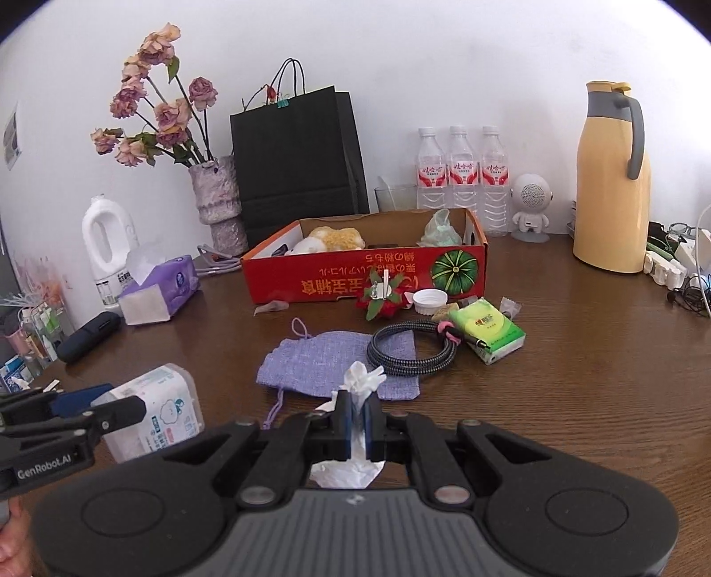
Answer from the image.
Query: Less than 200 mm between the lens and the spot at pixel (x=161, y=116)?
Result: no
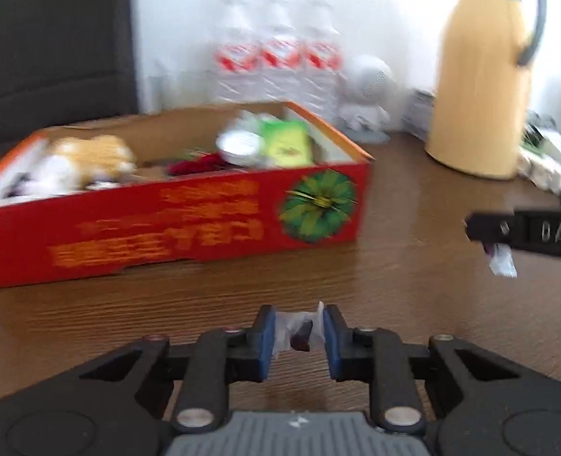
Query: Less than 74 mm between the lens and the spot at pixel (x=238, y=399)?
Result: no
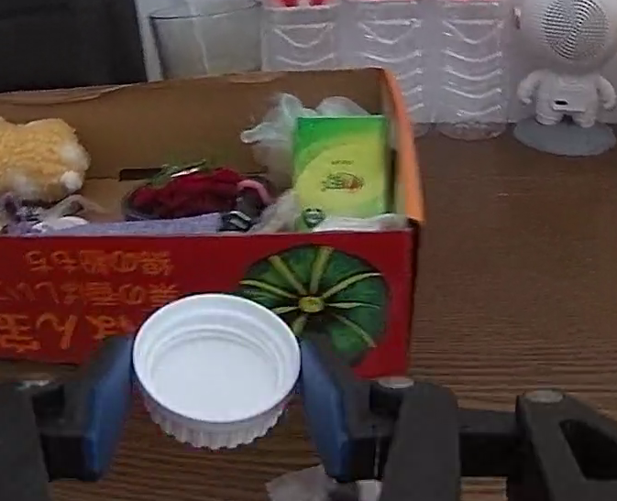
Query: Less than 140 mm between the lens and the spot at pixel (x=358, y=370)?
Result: no
